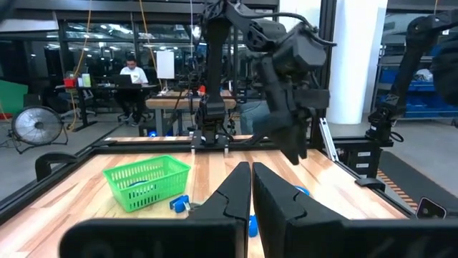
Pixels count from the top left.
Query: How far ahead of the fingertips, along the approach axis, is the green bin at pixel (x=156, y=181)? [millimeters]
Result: ~295 millimeters
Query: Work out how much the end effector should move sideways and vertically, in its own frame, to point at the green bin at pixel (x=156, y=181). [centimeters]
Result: 15.6 centimeters to the left, 19.2 centimeters down
